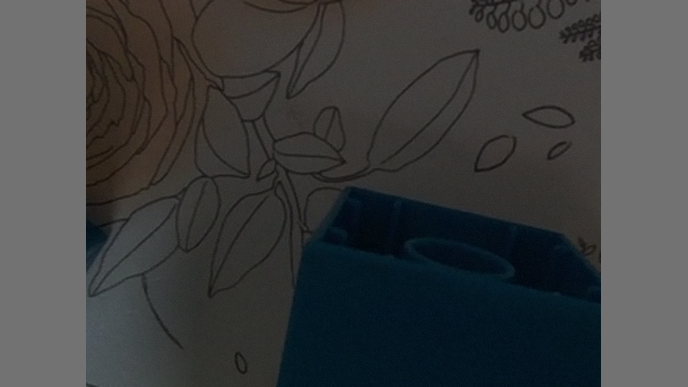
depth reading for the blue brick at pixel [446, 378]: 5.7 cm
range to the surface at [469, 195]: 8.4 cm
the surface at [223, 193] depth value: 8.8 cm
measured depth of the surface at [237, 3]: 8.3 cm
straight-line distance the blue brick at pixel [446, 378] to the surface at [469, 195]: 3.3 cm
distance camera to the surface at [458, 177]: 8.3 cm
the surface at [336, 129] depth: 8.4 cm
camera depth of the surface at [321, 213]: 8.7 cm
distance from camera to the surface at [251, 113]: 8.6 cm
